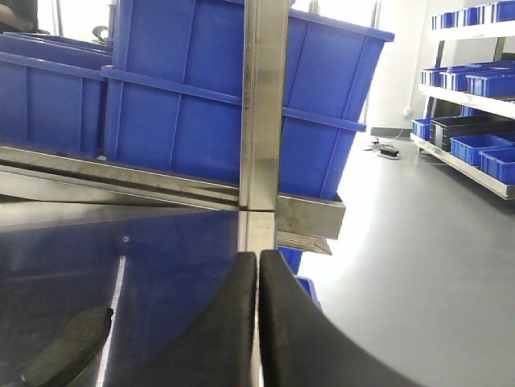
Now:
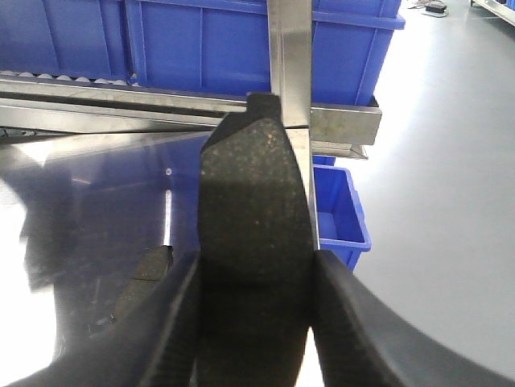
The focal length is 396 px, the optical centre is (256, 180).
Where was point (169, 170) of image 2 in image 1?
[126, 238]
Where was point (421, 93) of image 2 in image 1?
[379, 221]
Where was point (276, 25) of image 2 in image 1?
[249, 111]
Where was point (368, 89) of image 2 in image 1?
[332, 185]
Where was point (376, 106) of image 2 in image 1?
[339, 200]
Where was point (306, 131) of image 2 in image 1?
[272, 214]
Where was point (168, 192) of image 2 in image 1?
[122, 257]
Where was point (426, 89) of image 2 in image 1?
[384, 218]
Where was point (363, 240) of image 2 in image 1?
hidden
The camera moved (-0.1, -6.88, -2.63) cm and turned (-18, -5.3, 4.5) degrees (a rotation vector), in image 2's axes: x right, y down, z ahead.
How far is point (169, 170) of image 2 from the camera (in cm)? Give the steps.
In image 1: (126, 238)
Lens distortion: small
Corrected for the turn = (126, 238) rotated by (18, 5.3, -4.5) degrees = (166, 121)
Shift in y = 121 - 170 = -49 px
Pixels from centre = 121 - 180 = -59 px
Depth = (focal length · move down - pixels from centre · move ahead) / shift = (396 · (-6.88) - (-59) · (-2.63)) / (-49) = (-2724.48 - 155.17) / (-49) = -2879.65 / (-49) = 58.8 cm
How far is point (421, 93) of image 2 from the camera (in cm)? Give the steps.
In image 1: (379, 221)
Lens distortion: small
Corrected for the turn = (379, 221) rotated by (18, 5.3, -4.5) degrees = (422, 82)
Shift in y = 82 - 93 = -11 px
Pixels from centre = 82 - 180 = -98 px
Depth = (focal length · move down - pixels from centre · move ahead) / shift = (396 · (-6.88) - (-98) · (-2.63)) / (-11) = (-2724.48 - 257.74) / (-11) = -2982.22 / (-11) = 271.1 cm
